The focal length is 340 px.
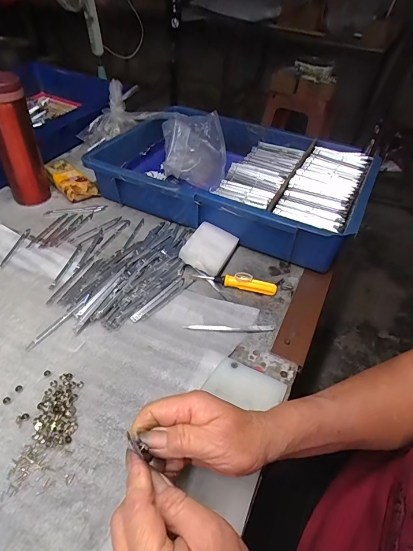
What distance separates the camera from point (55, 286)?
44.2 cm

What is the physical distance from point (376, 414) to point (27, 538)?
11.73 inches

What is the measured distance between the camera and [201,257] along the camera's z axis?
0.464 m

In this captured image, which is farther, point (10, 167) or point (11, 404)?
point (10, 167)

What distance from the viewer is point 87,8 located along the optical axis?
143.5 cm

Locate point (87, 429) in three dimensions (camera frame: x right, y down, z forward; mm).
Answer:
(-112, 145, 321)

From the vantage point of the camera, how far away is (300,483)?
1.265 feet

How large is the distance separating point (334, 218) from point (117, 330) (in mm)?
319

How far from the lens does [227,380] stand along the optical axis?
0.355 m

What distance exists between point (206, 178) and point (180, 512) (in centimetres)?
52.9

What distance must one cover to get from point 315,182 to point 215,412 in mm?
391

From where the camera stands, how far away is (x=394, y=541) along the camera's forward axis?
0.230 m

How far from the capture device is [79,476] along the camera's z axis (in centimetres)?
29.4

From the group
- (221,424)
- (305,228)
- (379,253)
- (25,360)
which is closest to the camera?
(221,424)

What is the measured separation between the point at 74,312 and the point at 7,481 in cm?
17.7

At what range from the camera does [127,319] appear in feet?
1.341

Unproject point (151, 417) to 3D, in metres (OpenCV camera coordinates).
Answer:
(-0.040, 0.104, 0.249)

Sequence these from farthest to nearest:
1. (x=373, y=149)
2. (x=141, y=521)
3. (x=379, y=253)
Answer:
(x=373, y=149) → (x=379, y=253) → (x=141, y=521)

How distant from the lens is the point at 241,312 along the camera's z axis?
0.427 m

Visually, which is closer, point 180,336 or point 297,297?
point 180,336

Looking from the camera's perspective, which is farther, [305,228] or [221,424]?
[305,228]

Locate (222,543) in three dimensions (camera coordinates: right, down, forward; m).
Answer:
(0.009, 0.154, 0.196)

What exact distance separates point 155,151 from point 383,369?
561 mm
